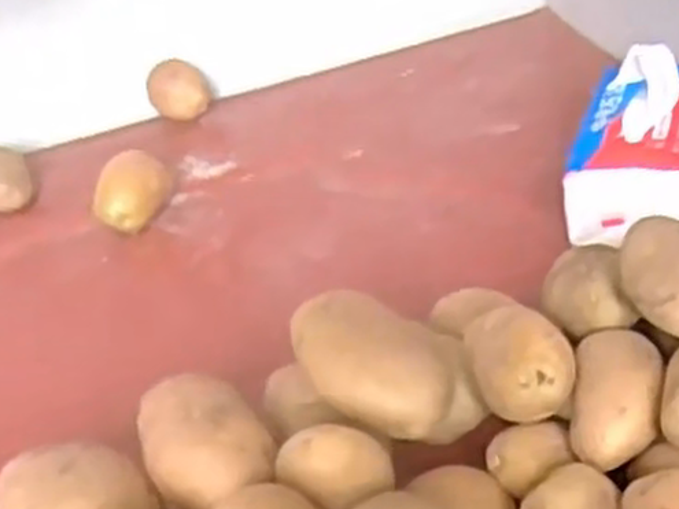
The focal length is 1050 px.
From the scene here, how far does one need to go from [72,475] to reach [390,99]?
52.6cm

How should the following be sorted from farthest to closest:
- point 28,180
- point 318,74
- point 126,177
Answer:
point 318,74
point 28,180
point 126,177

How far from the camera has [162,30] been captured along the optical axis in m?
0.96

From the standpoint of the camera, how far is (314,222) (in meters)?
0.78

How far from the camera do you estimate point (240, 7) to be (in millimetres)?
966

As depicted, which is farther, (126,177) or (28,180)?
(28,180)

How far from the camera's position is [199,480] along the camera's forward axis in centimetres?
46.5

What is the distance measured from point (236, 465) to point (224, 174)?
0.44 meters

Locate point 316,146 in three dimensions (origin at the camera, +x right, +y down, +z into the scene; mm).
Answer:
(-13, -85, 884)

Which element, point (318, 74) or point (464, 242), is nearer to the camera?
point (464, 242)

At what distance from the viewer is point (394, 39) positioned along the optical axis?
986mm

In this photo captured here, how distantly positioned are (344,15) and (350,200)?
0.25m

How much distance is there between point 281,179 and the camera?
0.85 metres

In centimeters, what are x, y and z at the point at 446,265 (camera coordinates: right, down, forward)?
(6.9, 0.7, 67.5)

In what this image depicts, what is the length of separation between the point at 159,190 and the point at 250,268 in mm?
106

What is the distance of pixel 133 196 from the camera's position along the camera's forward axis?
0.81 m

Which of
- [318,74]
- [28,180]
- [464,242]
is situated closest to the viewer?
[464,242]

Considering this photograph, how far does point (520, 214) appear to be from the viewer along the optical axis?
0.72m

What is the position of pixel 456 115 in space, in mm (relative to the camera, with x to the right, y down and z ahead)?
(98, -113, 874)

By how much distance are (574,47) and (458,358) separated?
0.50 metres

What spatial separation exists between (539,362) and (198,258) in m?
0.36

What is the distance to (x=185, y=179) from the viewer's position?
2.867ft

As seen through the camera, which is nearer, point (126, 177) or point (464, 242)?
point (464, 242)
